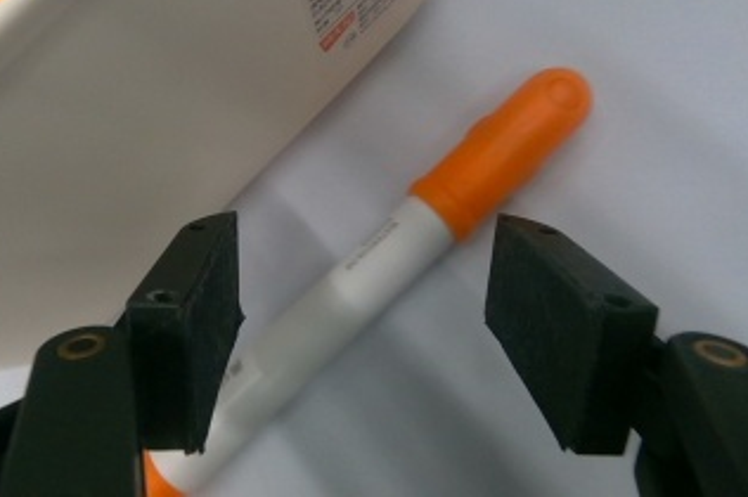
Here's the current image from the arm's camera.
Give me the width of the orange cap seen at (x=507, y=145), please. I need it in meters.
approximately 0.017 meters
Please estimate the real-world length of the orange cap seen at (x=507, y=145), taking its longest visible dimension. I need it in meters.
approximately 0.047 meters
